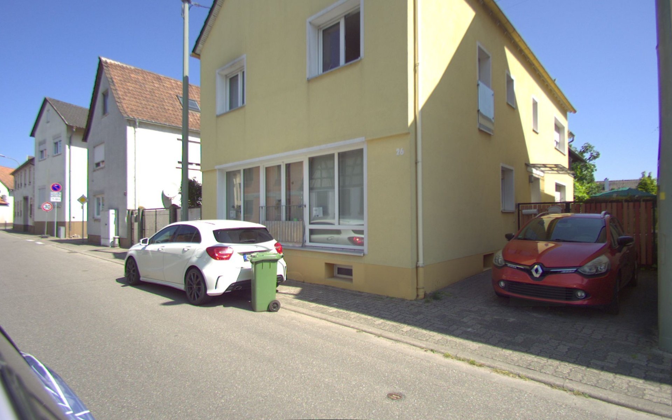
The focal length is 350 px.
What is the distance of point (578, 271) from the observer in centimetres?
481

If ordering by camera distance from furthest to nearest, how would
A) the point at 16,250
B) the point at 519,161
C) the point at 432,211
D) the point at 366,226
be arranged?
the point at 16,250 → the point at 519,161 → the point at 366,226 → the point at 432,211

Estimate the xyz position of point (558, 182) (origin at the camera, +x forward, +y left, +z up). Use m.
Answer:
(15.67, -10.19, 1.15)

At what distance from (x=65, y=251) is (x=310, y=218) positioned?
1382 centimetres

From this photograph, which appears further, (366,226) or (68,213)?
(68,213)

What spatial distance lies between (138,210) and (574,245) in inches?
610

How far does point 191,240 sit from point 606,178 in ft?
242

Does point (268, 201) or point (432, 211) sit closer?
point (432, 211)

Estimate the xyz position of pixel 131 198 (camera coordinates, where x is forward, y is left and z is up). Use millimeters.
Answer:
(16182, 9228, 449)

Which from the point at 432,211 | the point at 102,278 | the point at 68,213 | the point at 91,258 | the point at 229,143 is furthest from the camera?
the point at 68,213

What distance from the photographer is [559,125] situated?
17.0m

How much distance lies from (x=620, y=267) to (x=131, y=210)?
17221 millimetres

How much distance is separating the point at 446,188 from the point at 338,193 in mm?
2185

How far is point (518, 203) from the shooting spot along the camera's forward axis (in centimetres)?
1054

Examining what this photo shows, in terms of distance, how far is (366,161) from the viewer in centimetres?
699

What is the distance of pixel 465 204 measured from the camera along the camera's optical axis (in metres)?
7.65

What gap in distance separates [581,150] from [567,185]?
13.1 m

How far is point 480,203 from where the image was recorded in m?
8.29

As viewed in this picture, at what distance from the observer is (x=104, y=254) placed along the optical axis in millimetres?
13683

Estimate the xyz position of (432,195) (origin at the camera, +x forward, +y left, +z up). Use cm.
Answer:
(652, -190, 24)

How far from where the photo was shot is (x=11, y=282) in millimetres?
7703

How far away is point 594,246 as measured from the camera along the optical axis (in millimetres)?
5137

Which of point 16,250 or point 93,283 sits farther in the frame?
point 16,250
